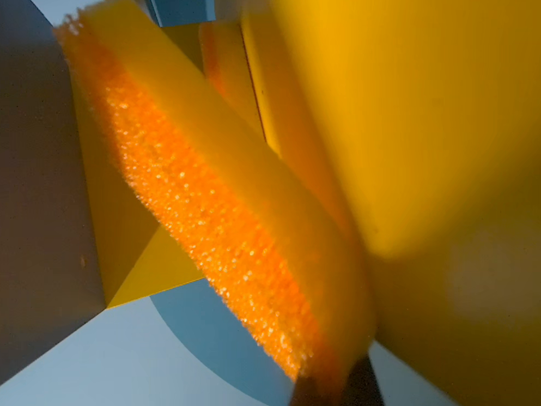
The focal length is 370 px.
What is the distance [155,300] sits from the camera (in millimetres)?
703

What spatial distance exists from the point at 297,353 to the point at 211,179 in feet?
0.14

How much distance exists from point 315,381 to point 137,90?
77mm

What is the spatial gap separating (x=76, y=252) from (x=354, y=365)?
0.23 m

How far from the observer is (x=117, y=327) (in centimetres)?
70.4

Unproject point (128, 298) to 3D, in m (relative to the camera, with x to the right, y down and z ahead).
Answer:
(-0.102, 0.062, 0.307)

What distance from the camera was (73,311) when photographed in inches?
9.89

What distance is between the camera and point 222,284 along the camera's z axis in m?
0.11

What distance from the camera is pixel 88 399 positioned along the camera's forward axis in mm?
701

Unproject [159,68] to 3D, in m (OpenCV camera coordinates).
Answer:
(-0.029, -0.034, 0.098)

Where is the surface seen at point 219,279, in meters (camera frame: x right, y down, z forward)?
(-0.013, 0.018, 0.107)

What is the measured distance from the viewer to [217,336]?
71.4cm

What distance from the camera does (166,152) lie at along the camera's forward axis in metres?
0.10

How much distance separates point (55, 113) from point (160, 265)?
0.12 meters

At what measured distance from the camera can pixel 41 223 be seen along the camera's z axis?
8.98 inches

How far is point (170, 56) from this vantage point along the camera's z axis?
100 mm
